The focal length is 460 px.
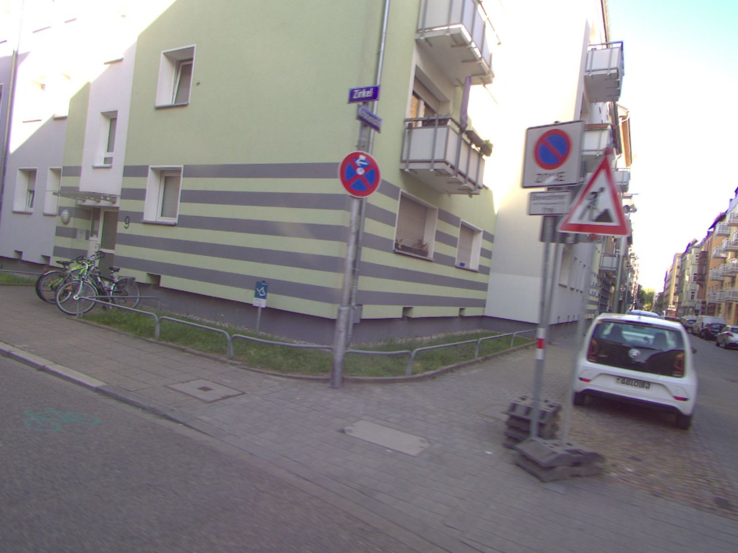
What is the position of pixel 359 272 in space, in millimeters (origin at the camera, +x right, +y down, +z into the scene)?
(-173, -74, 8835)

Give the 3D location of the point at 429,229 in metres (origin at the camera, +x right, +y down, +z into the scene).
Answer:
(1.61, -1.19, 12.06)

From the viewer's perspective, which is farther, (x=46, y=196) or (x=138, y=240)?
(x=46, y=196)

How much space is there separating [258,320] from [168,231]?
133 inches

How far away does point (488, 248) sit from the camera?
15873mm

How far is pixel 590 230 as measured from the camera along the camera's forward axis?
417 centimetres

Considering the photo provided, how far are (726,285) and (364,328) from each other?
60667mm

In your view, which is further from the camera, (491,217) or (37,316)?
(491,217)

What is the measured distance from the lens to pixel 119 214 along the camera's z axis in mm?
12184

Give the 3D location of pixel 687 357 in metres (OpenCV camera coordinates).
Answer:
(4.47, 1.09, 6.11)

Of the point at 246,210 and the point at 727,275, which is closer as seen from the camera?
the point at 246,210

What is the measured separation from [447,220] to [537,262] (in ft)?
16.0

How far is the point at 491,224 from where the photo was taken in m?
15.9

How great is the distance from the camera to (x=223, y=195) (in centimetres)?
1019

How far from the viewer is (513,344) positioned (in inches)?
491

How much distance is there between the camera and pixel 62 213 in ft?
44.8

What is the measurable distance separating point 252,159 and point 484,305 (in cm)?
971

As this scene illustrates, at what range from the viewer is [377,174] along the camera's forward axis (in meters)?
6.15

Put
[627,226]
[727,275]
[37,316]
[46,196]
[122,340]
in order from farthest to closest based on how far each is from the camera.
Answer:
[727,275]
[46,196]
[37,316]
[122,340]
[627,226]

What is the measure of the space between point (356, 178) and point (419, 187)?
5.12 metres

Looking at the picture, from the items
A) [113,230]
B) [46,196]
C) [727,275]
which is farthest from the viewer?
[727,275]

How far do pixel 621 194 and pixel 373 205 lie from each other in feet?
18.8

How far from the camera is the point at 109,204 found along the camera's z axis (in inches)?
493
